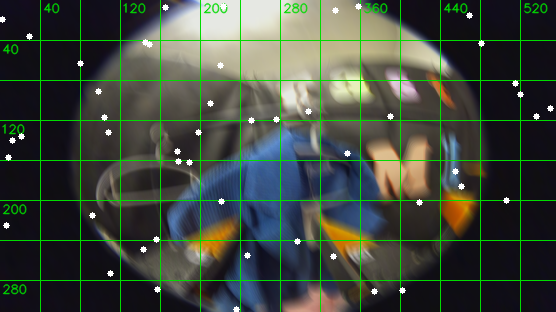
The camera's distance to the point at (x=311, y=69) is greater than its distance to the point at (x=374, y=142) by 0.237 m.
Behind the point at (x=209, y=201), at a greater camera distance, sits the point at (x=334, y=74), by 0.523 m.
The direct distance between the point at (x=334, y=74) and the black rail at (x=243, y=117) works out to 0.773 m.
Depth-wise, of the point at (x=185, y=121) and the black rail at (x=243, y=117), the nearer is the black rail at (x=243, y=117).
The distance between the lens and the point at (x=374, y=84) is 0.514 m.
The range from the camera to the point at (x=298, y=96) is 0.761 m.
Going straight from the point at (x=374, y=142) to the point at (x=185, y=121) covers 0.890 m.
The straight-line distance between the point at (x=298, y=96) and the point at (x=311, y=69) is 0.281 m.
